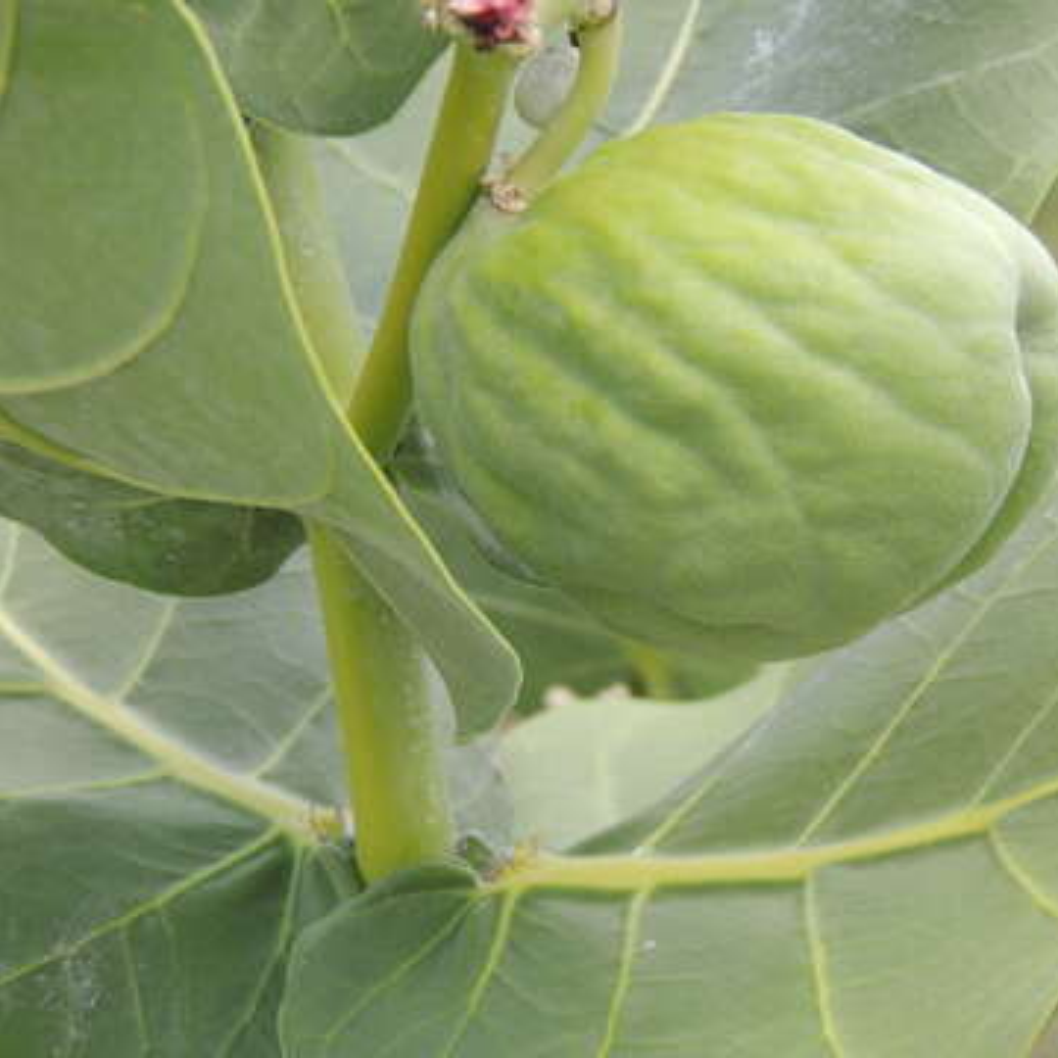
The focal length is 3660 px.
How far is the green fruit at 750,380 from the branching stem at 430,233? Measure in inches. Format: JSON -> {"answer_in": 2.3}
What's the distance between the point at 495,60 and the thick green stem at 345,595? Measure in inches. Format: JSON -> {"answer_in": 3.9}
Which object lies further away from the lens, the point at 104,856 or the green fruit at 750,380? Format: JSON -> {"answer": "point at 104,856"}
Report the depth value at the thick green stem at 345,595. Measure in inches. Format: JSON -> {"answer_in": 21.4}
